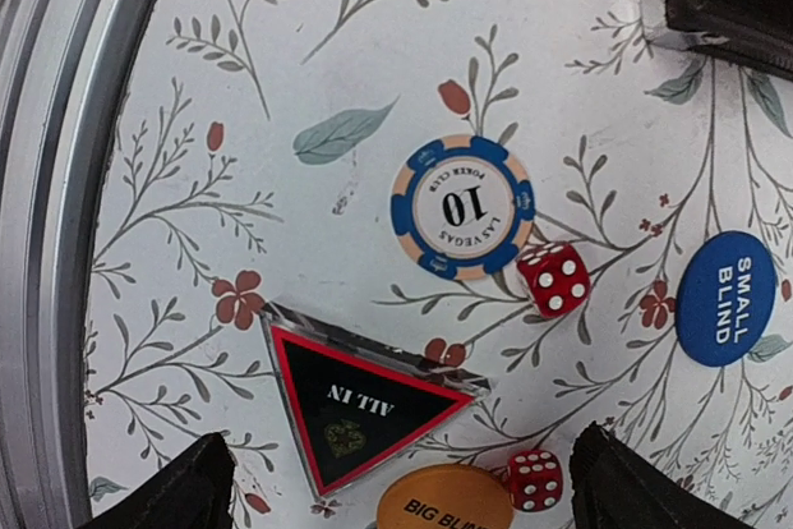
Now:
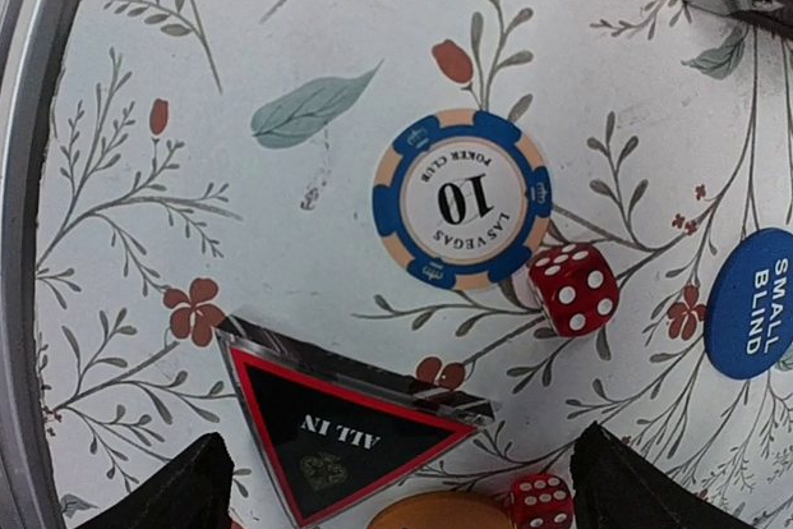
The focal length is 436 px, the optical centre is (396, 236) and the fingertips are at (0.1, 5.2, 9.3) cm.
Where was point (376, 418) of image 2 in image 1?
[390, 387]
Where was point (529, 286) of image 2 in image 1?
[517, 278]
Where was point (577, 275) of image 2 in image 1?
[554, 263]
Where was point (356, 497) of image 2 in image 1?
[372, 463]
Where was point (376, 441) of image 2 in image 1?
[390, 409]
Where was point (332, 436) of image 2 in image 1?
[353, 404]
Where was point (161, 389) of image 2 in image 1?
[203, 369]
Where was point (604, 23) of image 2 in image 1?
[577, 63]
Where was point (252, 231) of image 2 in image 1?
[291, 232]
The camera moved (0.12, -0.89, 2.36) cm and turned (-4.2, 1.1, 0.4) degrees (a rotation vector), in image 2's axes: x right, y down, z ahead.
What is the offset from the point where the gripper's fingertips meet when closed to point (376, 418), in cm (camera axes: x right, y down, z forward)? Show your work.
Same point in image 1: (390, 387)
Lens distortion: small
With the camera's turn undone = (390, 387) rotated by (4.2, -1.1, -0.4) degrees = (383, 352)
Shift in y = 352 − 418 = -66 px
Pixels from centre = 352 − 236 = 116 px
Depth = (focal length × move down − pixels from centre × move ahead) / shift = (436 × (-0.89) − 116 × 2.36) / (-66) = (-388.04 − 273.76) / (-66) = -661.8 / (-66) = 10.0 cm
Right of the camera ≈ -0.5 cm
Down from the camera ≈ 4.4 cm
From the fingertips = (right, down, depth) − fingertips = (-0.5, 4.4, 10.0) − (0.1, 5.2, 9.3) = (-0.6, -0.8, 0.7) cm
Between the fingers? maybe
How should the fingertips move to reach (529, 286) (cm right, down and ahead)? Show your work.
Same point in image 1: (517, 278)
Lens distortion: small
With the camera's turn undone = (517, 278) rotated by (4.2, -1.1, -0.4) degrees = (508, 245)
Shift in y = 245 − 286 = -41 px
Pixels from centre = 245 − 236 = 9 px
Depth = (focal length × move down − pixels from centre × move ahead) / shift = (436 × (-0.89) − 9 × 2.36) / (-41) = (-388.04 − 21.24) / (-41) = -409.28 / (-41) = 10.0 cm
Right of the camera ≈ 3.2 cm
Down from the camera ≈ 1.2 cm
From the fingertips = (right, down, depth) − fingertips = (3.2, 1.2, 10.0) − (0.1, 5.2, 9.3) = (3.1, -4.0, 0.7) cm
Between the fingers? no
